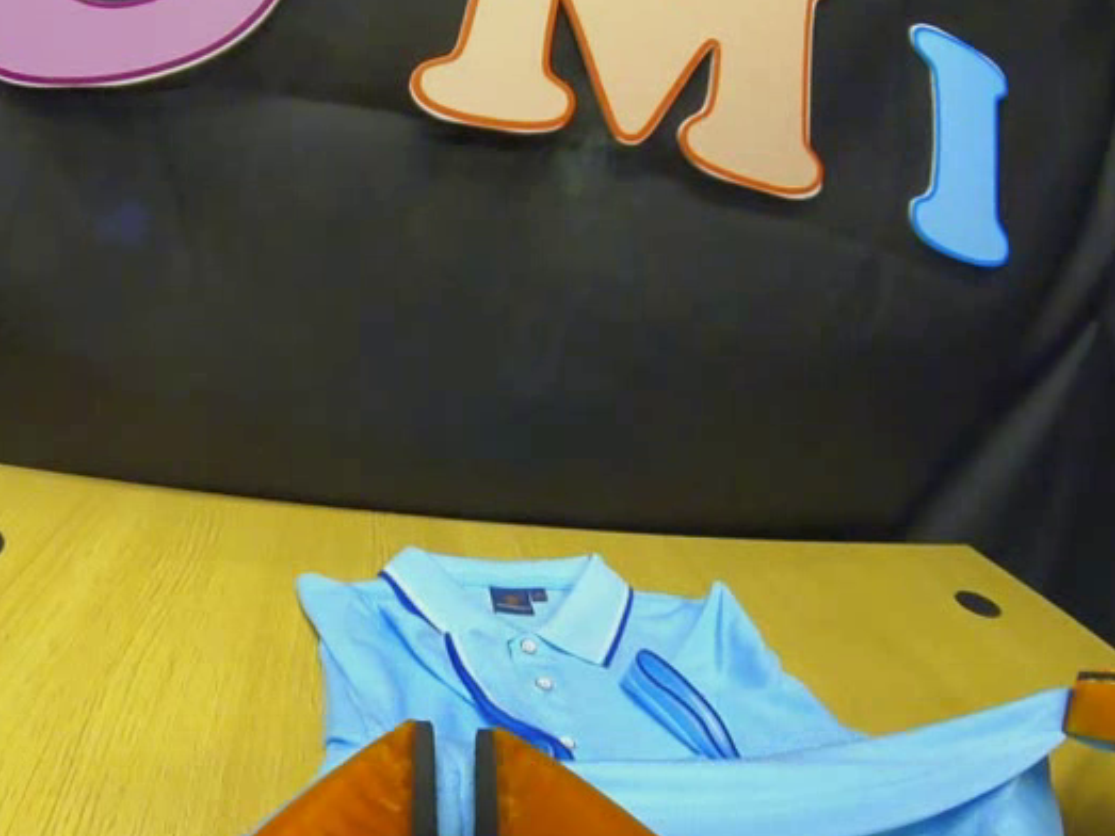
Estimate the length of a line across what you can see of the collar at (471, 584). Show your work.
Real span ≈ 16.0 cm
Edge pixels: (387, 568), (628, 616)
Apparent span = √((628 - 387)² + (616 - 568)²) = 246 px
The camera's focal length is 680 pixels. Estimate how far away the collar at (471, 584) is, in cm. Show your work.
Depth = focal length × real span / apparent span = 680 × 16.0 / 246 = 44.2 cm
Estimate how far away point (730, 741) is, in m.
0.289
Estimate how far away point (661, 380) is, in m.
0.511
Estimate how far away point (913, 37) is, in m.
0.396
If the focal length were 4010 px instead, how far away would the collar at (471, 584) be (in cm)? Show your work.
Depth = focal length × real span / apparent span = 4010 × 16.0 / 246 = 260.8 cm
